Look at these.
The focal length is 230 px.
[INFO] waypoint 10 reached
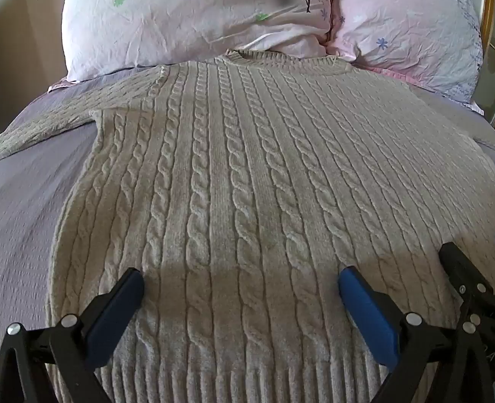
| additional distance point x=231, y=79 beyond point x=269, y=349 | 18 centimeters |
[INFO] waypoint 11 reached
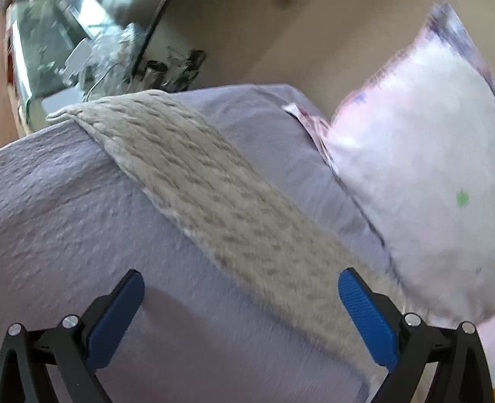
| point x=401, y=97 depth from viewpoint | 23 centimeters |
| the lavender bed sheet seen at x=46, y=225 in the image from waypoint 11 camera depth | 9 centimeters |
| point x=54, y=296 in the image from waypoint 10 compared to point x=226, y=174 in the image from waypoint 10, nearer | Point x=54, y=296 in the image from waypoint 10 |
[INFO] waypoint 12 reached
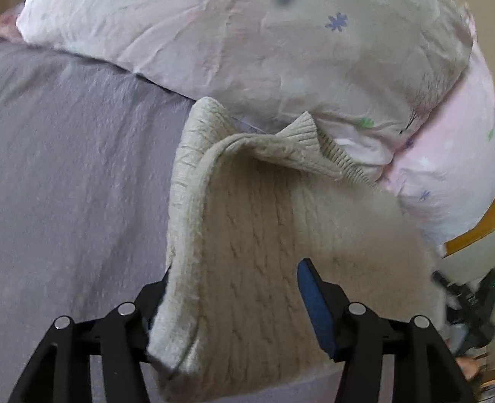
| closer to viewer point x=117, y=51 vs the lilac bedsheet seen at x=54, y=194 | The lilac bedsheet seen at x=54, y=194 |
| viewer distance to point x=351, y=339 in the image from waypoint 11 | 17 centimeters |
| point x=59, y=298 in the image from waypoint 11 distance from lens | 8 centimeters |
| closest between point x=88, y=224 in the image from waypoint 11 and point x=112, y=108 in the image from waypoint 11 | Point x=88, y=224 in the image from waypoint 11 |
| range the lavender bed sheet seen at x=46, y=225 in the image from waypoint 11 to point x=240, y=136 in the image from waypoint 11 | 18 centimeters |
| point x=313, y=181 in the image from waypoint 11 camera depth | 25 centimeters |
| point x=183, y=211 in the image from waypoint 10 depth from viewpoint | 13 centimeters |
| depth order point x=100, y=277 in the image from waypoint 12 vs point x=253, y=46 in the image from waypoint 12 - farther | Point x=253, y=46 in the image from waypoint 12 |
